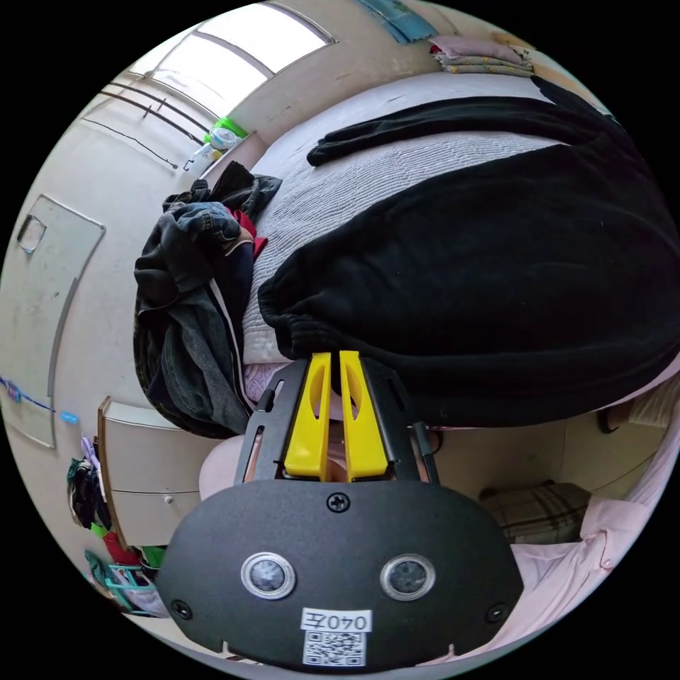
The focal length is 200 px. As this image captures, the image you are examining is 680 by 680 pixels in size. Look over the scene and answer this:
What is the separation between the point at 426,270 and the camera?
13.1 cm

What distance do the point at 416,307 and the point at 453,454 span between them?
53.9 cm

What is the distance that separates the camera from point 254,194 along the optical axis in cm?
37.1

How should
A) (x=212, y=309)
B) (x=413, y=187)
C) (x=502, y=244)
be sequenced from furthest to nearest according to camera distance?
1. (x=212, y=309)
2. (x=413, y=187)
3. (x=502, y=244)

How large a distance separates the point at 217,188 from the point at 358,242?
54.6cm

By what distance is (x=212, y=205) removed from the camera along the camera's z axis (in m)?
0.244

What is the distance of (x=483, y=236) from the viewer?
113 mm

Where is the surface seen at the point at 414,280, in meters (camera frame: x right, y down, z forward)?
(0.053, -0.048, 0.135)

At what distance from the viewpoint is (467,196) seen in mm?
121

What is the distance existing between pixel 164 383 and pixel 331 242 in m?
0.282

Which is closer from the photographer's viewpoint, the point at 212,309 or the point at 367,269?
the point at 367,269

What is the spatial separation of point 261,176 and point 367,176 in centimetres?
44.2

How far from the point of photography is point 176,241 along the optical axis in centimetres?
18.8

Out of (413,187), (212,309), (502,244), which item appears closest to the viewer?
(502,244)

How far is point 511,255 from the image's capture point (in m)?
0.100

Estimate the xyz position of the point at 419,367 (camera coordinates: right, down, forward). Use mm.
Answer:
(52, 14, 127)

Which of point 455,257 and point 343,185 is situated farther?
point 343,185

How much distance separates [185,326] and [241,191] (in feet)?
1.411

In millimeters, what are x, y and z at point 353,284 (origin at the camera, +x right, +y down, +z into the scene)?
(9, -52, 161)

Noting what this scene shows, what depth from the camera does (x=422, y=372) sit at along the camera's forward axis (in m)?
0.127

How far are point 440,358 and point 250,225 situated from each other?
1.346ft

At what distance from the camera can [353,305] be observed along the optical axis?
0.154 meters

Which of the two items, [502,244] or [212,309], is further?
[212,309]
